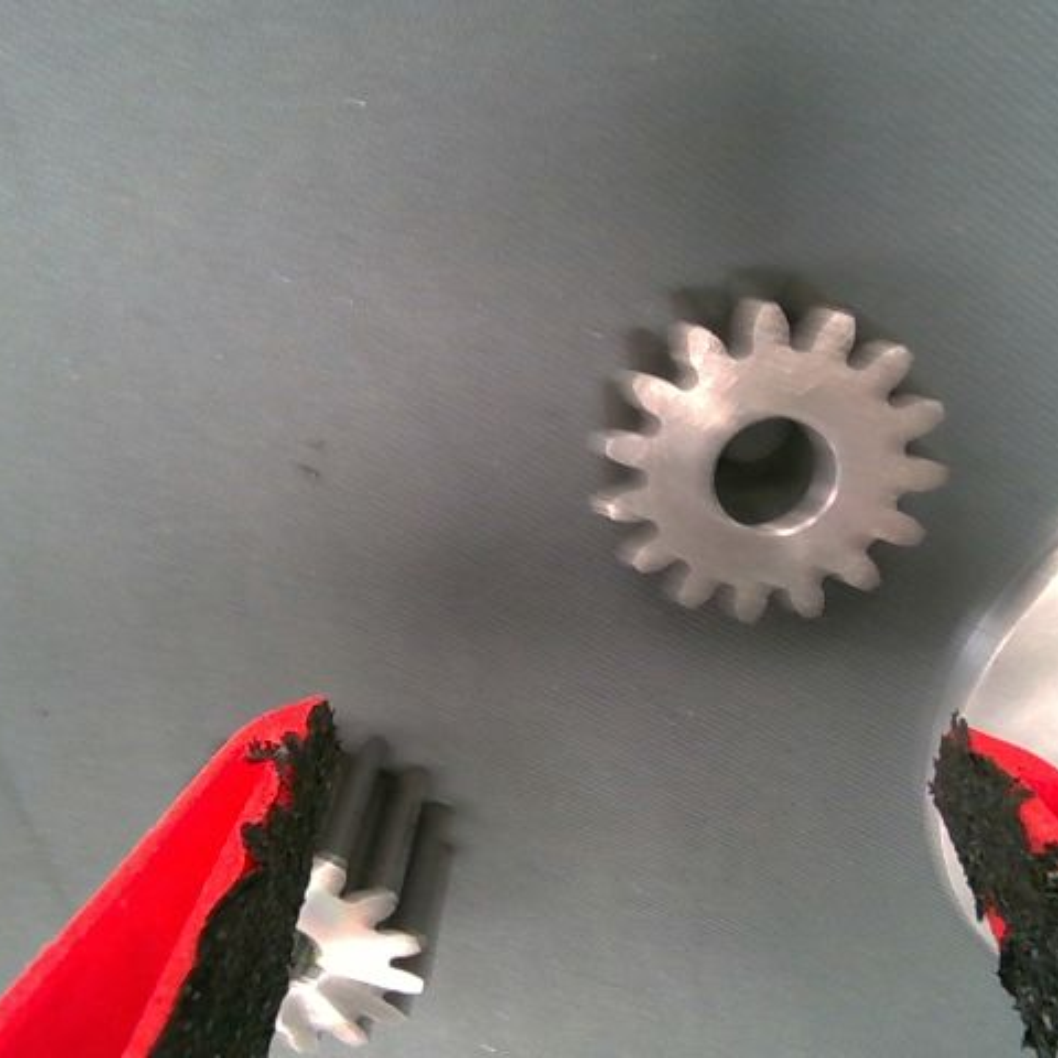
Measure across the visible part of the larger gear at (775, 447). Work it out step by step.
True span ≈ 4.1 cm
Endpoints: (733, 613), (810, 312)
Span in the image = √((810 − 733)² + (613 − 312)²) = 311 px
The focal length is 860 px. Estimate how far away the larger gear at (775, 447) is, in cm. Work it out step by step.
Distance from the camera = focal length × true span / span in the image = 860 × 4.1 / 311 = 11.3 cm
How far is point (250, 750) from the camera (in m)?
0.085
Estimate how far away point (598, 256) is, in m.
0.121
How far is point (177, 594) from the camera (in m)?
0.146
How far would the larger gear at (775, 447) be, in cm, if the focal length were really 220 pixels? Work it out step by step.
Distance from the camera = focal length × true span / span in the image = 220 × 4.1 / 311 = 2.9 cm
